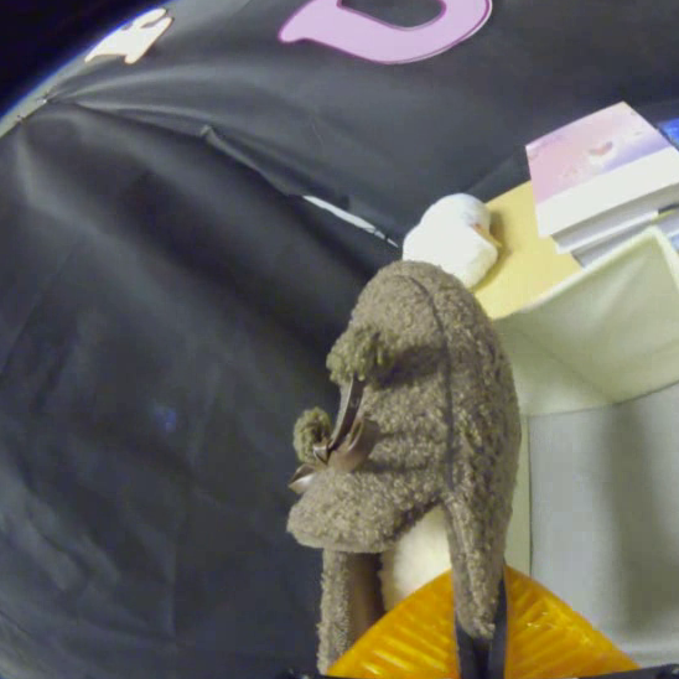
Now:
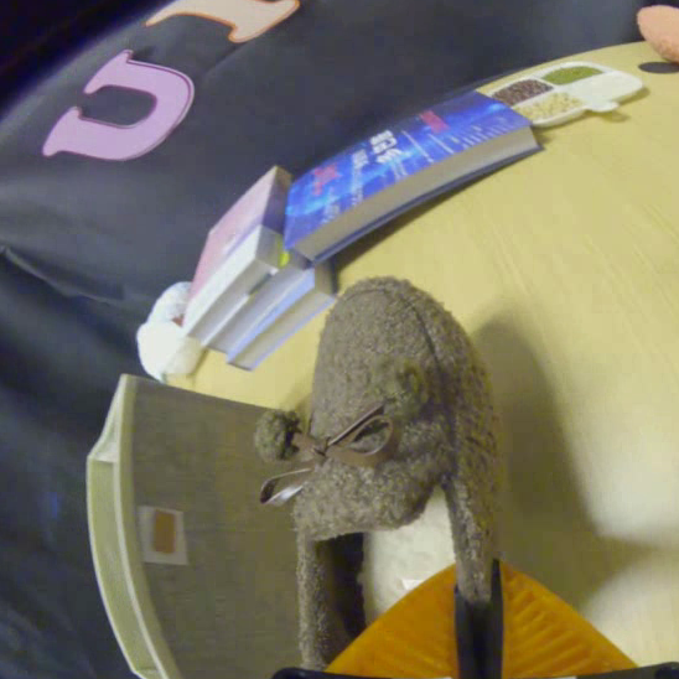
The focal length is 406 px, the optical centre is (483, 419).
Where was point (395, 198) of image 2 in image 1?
out of view
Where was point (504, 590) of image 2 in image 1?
on the gripper
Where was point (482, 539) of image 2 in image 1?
moved
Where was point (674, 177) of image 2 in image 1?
out of view
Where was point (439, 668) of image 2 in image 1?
on the gripper
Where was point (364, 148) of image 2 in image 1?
out of view
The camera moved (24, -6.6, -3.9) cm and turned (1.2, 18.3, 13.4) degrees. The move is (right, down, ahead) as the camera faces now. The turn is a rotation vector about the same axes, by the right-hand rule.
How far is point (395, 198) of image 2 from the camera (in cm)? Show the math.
In image 1: out of view, so can't triangulate
Depth ≈ 30.8 cm
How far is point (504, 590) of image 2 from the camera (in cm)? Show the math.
In image 1: it moves with the camera, so can't triangulate
Depth ≈ 12.1 cm
